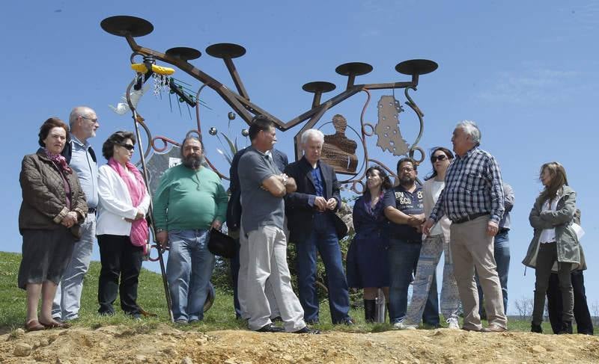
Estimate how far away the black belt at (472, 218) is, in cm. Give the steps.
Opposite edges: (451, 222), (489, 213)
True size ≈ 34.2 cm
Size in the image = √((489 - 451)² + (222 - 213)²) = 39 px
Focal length ≈ 720 px
Depth = focal length · true size / size in the image = 720 · 34.2 / 39 = 631.4 cm
